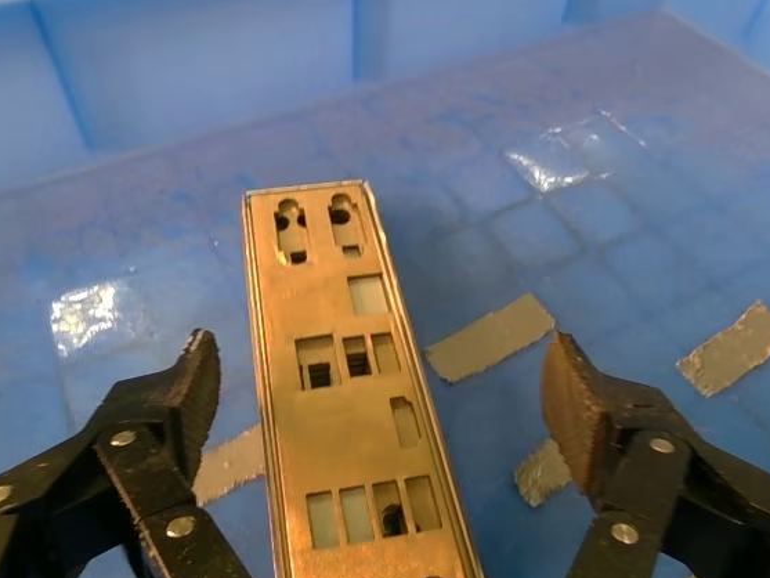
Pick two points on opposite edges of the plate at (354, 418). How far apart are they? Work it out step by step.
True size ≈ 4.6 cm
Edge pixels: (260, 411), (428, 392)
Size in pixels = √((428 - 260)² + (411 - 392)²) = 169 px
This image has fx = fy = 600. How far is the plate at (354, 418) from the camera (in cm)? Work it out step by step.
Depth = focal length · true size / size in pixels = 600 · 4.6 / 169 = 16.3 cm
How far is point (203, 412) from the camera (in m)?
0.139
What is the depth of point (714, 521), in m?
0.103
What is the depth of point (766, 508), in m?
0.097
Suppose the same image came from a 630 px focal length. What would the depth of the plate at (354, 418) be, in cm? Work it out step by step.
Depth = focal length · true size / size in pixels = 630 · 4.6 / 169 = 17.1 cm
